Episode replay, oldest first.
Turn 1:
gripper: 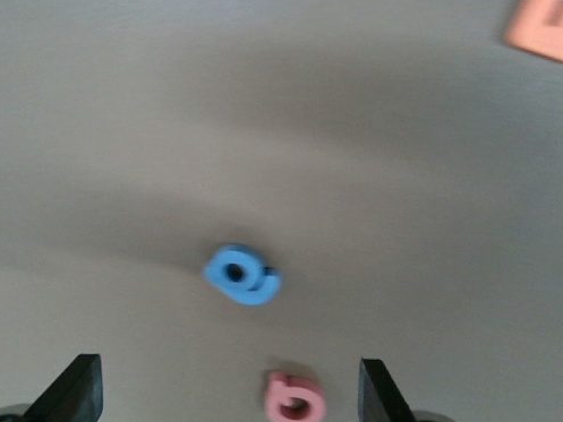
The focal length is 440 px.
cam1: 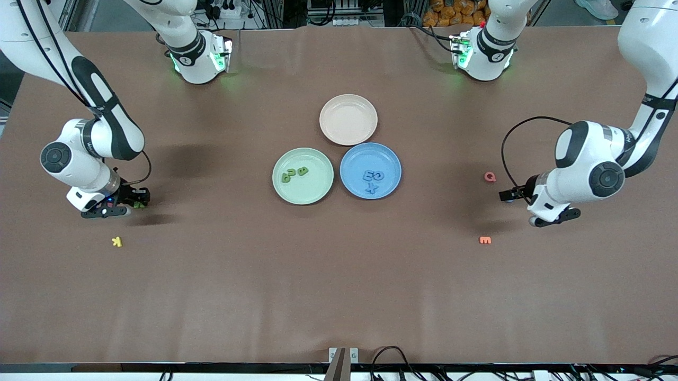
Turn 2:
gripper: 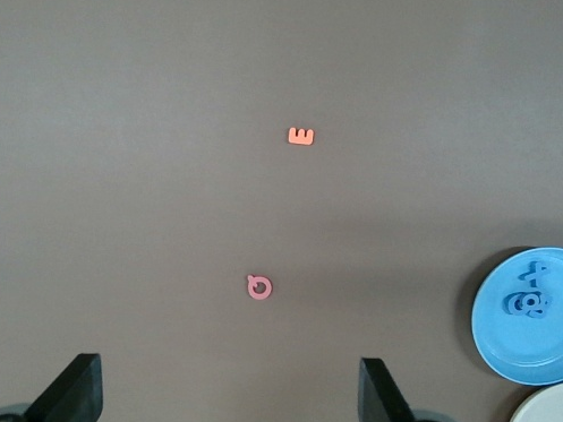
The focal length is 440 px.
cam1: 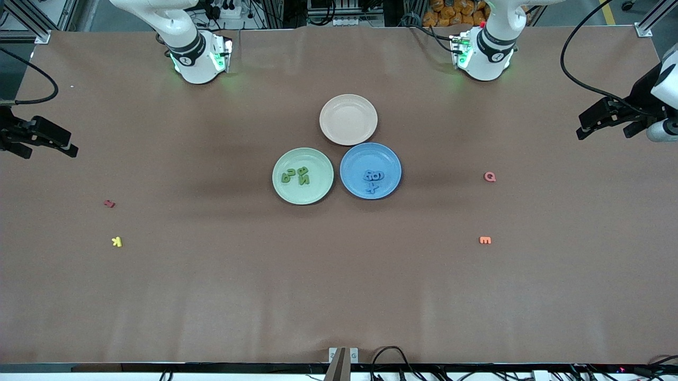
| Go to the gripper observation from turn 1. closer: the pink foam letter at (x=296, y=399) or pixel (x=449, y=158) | pixel (x=449, y=158) |
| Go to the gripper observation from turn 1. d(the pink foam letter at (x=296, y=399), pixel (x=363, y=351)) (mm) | 48 |
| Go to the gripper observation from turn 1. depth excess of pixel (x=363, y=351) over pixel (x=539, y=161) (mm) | 42 |
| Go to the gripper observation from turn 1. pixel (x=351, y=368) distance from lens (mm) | 239 |
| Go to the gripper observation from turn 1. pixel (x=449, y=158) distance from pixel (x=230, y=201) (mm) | 98 |
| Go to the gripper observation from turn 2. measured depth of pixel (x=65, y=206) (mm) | 587 |
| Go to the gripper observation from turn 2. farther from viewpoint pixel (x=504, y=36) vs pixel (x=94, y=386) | pixel (x=504, y=36) |
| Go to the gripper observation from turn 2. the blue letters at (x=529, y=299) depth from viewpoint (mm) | 628 |
